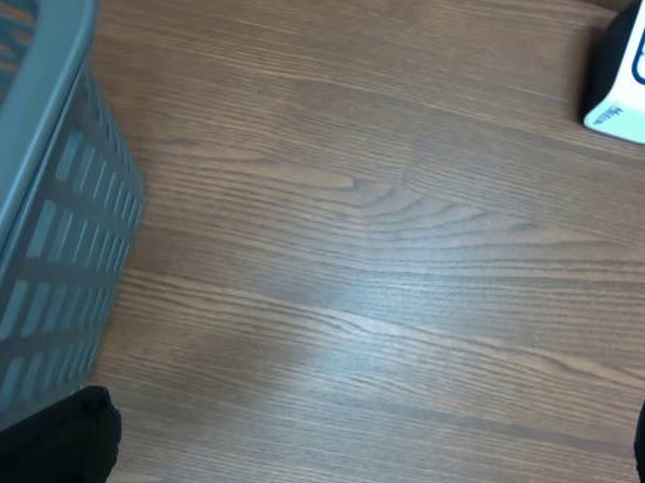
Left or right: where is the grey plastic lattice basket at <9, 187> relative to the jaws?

Left

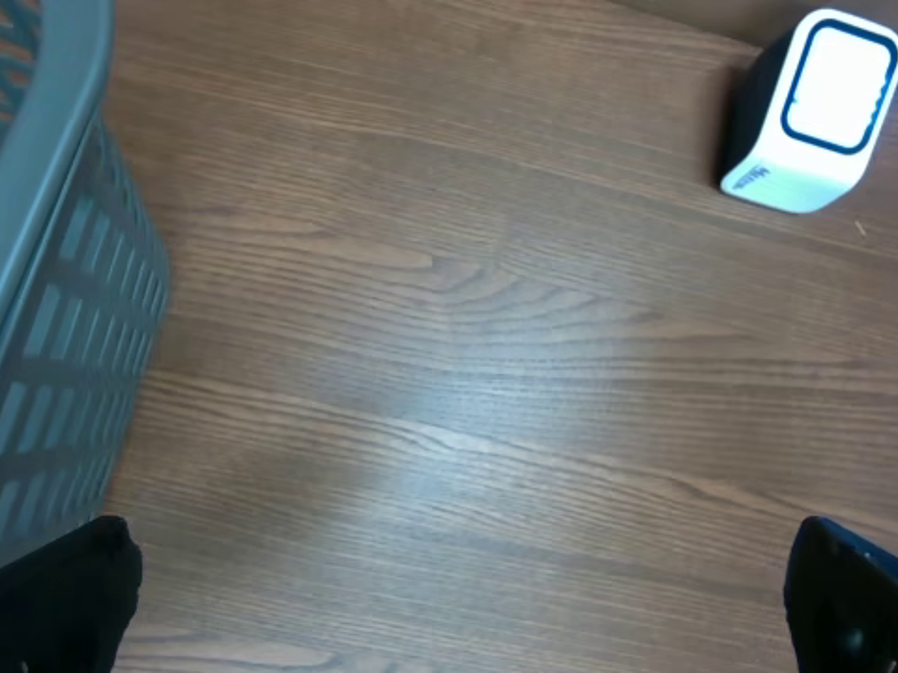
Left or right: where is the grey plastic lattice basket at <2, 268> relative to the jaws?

Left

